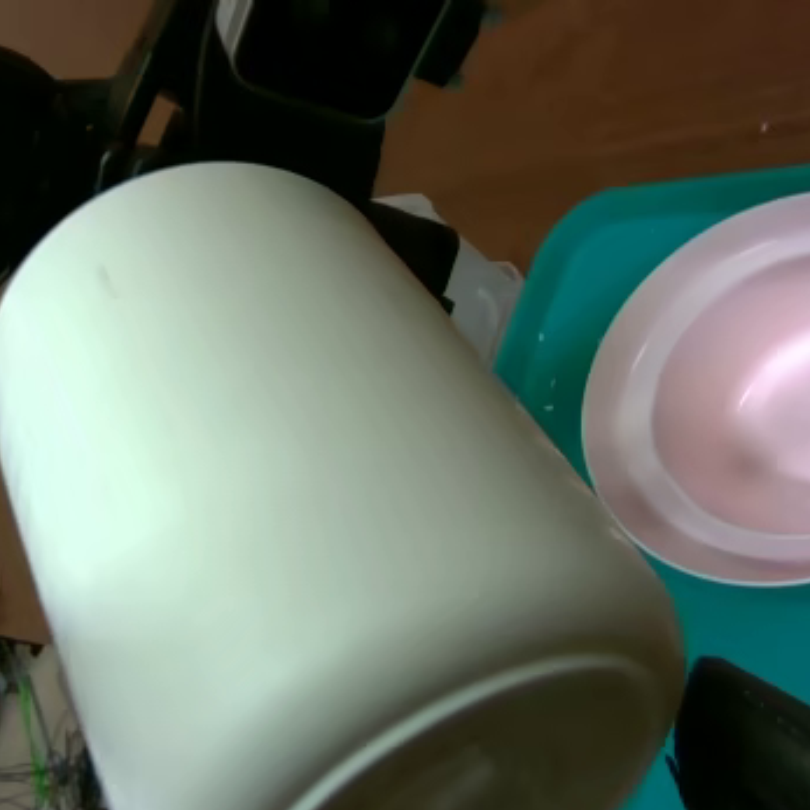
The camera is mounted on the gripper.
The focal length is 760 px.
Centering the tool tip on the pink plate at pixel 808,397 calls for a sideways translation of 212 mm to the right.
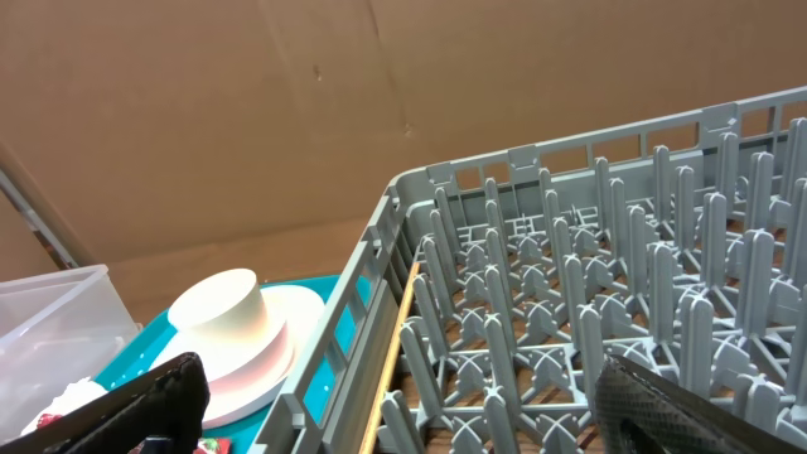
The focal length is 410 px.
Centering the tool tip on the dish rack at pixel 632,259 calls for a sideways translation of 182 mm to the right.
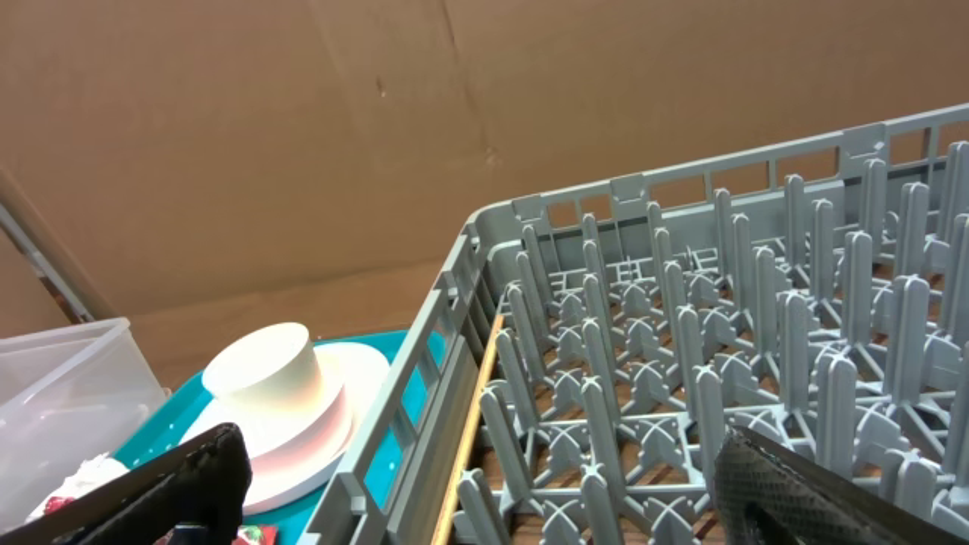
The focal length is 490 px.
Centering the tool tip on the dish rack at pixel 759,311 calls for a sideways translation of 182 mm to the right.
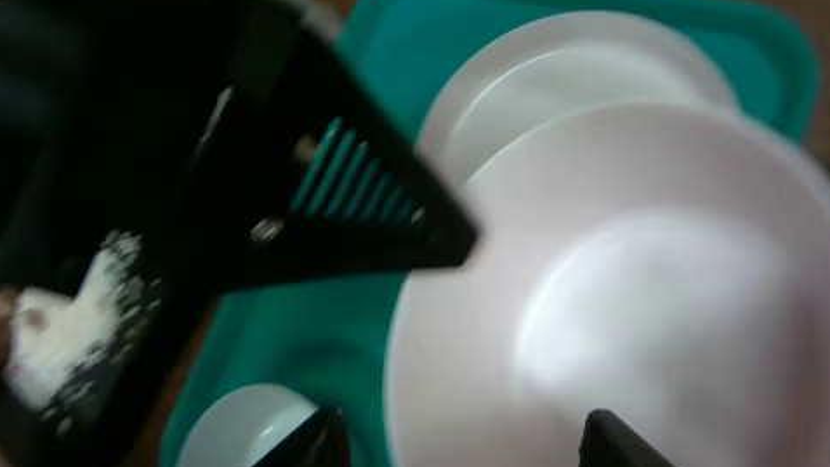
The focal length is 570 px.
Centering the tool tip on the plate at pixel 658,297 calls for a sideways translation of 57 mm to the right.
